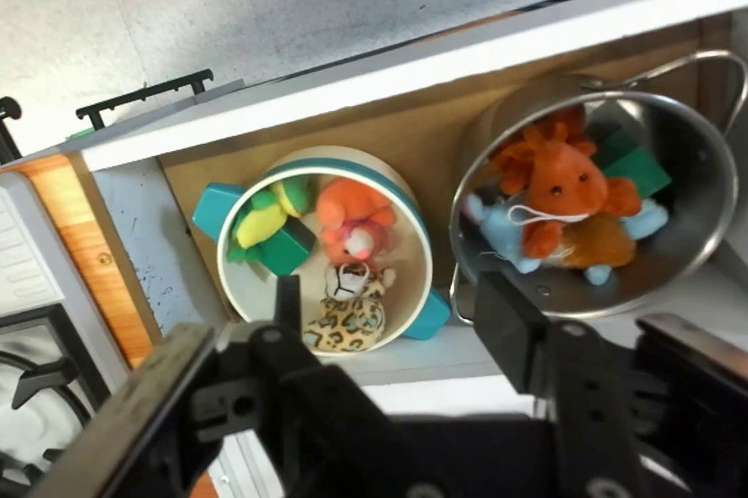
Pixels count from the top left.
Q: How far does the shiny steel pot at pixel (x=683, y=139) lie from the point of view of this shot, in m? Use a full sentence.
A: Along the camera's viewing axis, the shiny steel pot at pixel (x=683, y=139) is 0.257 m out.
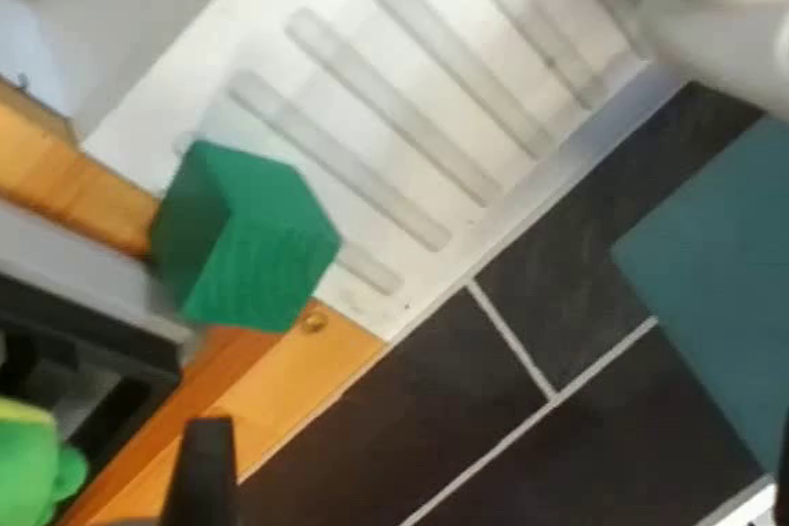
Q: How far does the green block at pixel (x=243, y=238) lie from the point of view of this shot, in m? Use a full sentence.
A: Along the camera's viewing axis, the green block at pixel (x=243, y=238) is 0.207 m out.
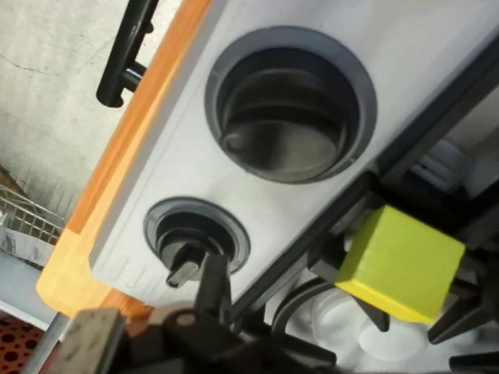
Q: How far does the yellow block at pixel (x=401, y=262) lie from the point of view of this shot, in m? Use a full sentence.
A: Along the camera's viewing axis, the yellow block at pixel (x=401, y=262) is 0.151 m out.
